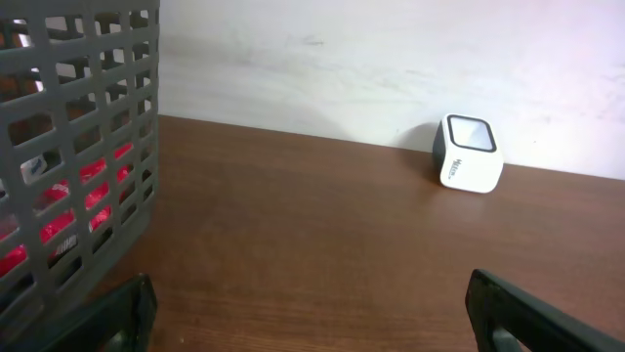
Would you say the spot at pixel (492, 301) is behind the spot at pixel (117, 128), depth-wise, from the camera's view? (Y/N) N
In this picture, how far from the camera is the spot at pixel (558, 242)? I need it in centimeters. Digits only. 42.4
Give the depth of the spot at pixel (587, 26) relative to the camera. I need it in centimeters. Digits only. 50.7
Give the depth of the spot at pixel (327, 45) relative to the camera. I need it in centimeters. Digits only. 55.1
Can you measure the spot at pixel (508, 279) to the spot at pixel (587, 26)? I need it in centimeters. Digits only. 44.9
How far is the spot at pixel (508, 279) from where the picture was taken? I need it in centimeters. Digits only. 35.2
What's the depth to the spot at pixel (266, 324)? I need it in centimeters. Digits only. 27.1
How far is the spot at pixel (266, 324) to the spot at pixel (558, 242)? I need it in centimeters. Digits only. 40.3
